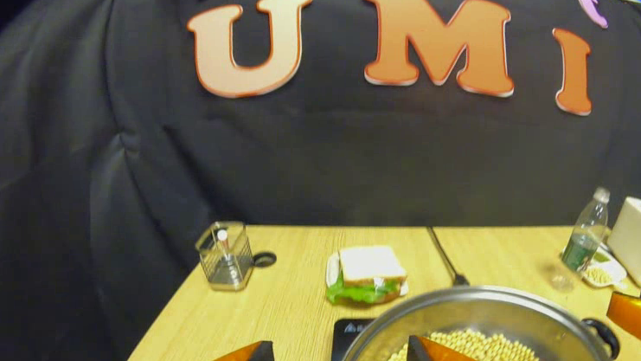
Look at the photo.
Question: I want to know how far the surface at x=141, y=94 is from the camera. Answer in cm.
Answer: 62.1

Question: Say the depth of the surface at x=488, y=232. Answer in cm.
Answer: 64.8

Question: Can you tell me which is farther away, the surface at x=320, y=335 or the surface at x=476, y=206?
Answer: surface at x=476, y=206

Question: What's the distance from my viewpoint to the surface at x=351, y=14? Answer in cm.
Answer: 50.3

Question: Hey, which is nearer the camera, the surface at x=535, y=311 or the surface at x=348, y=336?
Answer: surface at x=535, y=311

